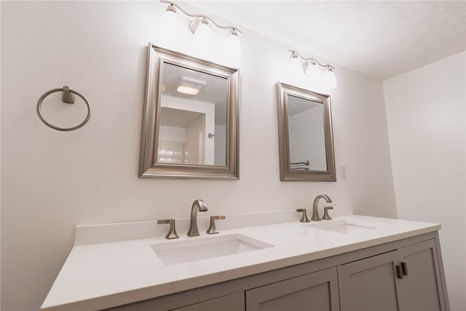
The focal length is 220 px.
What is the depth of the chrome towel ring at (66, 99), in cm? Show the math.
Opposite edges: (35, 108), (91, 108)
Physical size ~ 23.7 cm
Size in pixels = 91 - 35 = 56 px
Depth = focal length * physical size / size in pixels = 220 * 23.7 / 56 = 93.1 cm
